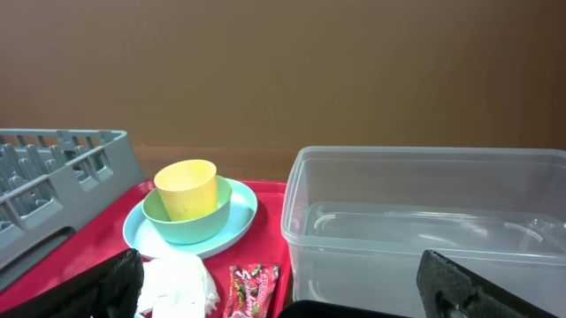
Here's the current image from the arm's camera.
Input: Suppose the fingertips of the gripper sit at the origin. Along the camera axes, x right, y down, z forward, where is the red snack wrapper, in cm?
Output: (-2.8, 9.4, 21.3)
